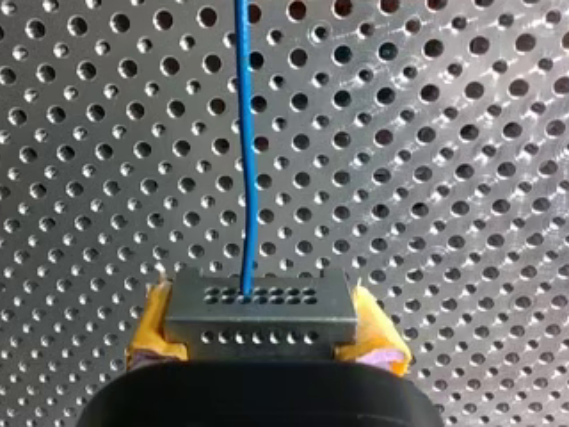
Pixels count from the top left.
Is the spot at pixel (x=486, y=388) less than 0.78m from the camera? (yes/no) Yes.
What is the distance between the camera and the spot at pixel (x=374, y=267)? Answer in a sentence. In camera coordinates, the spot at pixel (x=374, y=267) has a depth of 0.300m.
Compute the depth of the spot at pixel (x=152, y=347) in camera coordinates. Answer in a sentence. The camera depth at the spot at pixel (x=152, y=347) is 0.112m.
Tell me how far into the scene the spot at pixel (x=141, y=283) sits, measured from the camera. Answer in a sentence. Seen from the camera, the spot at pixel (x=141, y=283) lies at a depth of 0.305m.
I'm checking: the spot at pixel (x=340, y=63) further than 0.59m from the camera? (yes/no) No.
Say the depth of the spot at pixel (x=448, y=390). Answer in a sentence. In this image, the depth of the spot at pixel (x=448, y=390) is roughly 0.339m.
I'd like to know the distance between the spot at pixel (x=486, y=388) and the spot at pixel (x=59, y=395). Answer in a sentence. As the crow flies, the spot at pixel (x=486, y=388) to the spot at pixel (x=59, y=395) is 0.274m.
